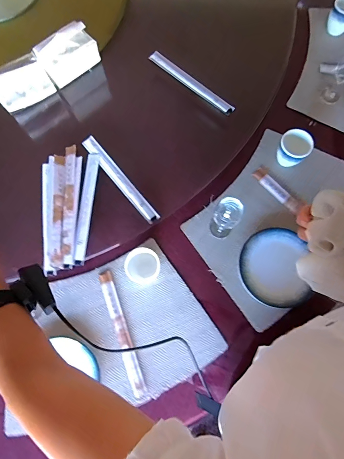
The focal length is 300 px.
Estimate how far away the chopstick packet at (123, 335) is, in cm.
65.6
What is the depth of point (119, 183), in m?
0.709
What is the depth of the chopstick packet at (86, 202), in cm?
69.7
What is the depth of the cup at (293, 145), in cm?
71.7
